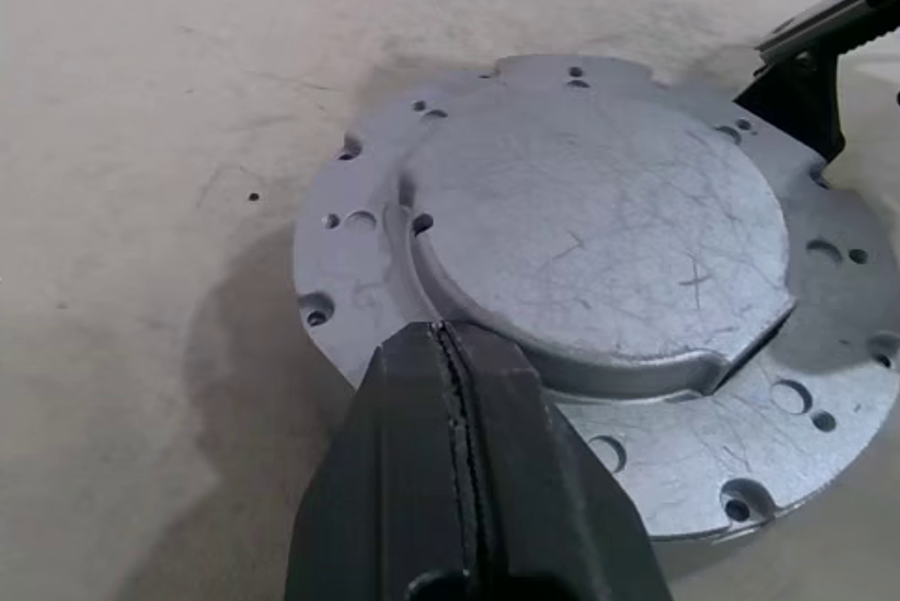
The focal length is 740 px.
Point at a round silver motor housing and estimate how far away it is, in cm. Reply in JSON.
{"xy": [701, 298], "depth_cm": 10.3}
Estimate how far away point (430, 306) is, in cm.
10.8
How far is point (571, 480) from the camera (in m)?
0.063
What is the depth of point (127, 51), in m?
0.195
